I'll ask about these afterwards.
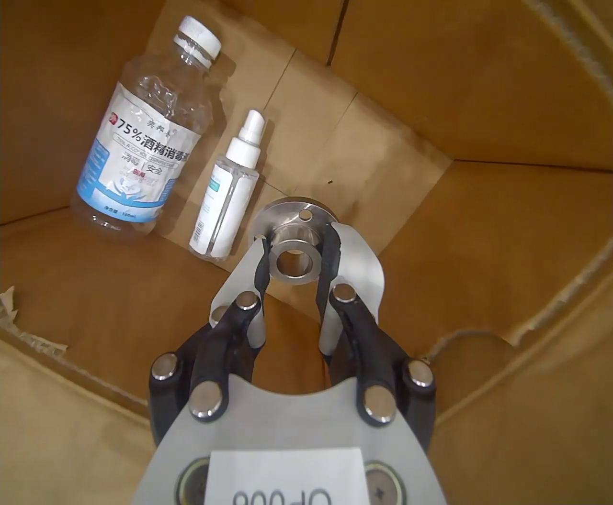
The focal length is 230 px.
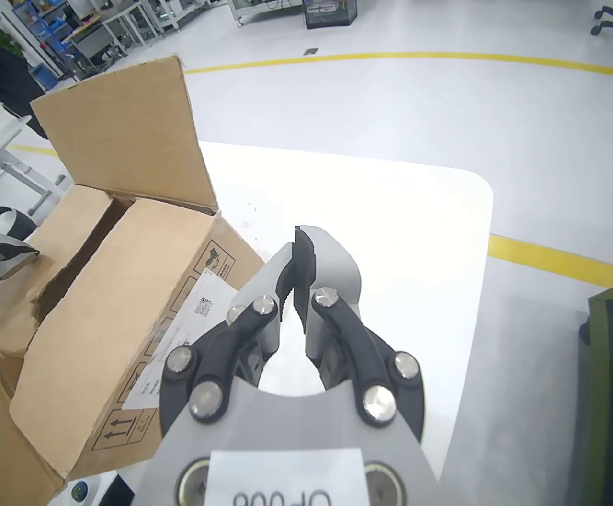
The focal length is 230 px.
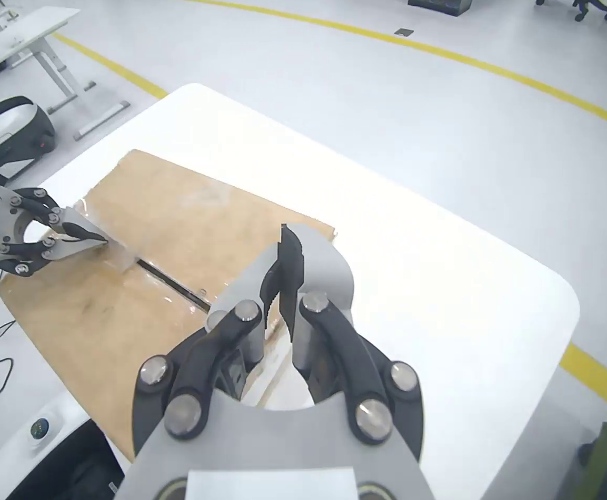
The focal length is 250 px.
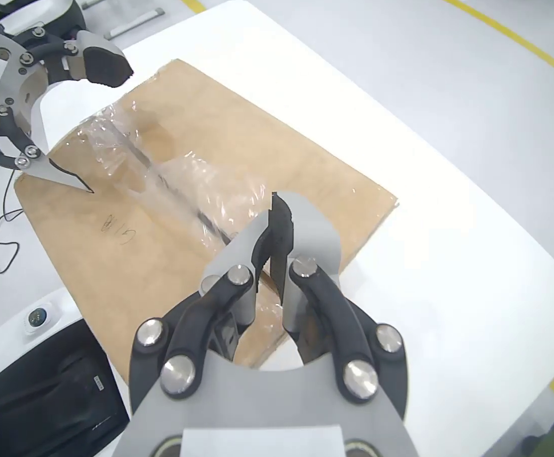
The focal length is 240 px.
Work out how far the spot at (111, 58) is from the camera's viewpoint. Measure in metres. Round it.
about 0.19 m
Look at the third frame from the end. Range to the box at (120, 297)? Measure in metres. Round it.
about 0.20 m
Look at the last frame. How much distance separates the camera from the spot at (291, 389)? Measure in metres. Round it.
about 0.06 m
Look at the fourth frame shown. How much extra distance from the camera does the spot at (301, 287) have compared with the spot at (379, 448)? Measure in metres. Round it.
about 0.03 m
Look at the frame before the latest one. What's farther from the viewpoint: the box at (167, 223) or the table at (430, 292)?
the table
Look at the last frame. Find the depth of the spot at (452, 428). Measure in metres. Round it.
about 0.27 m
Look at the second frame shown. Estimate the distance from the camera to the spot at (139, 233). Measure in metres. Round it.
about 0.24 m
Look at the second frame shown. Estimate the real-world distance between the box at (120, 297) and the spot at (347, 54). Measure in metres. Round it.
about 2.48 m
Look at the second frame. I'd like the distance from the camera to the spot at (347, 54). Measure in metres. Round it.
about 1.88 m
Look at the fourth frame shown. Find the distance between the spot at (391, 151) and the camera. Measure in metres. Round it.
about 0.40 m
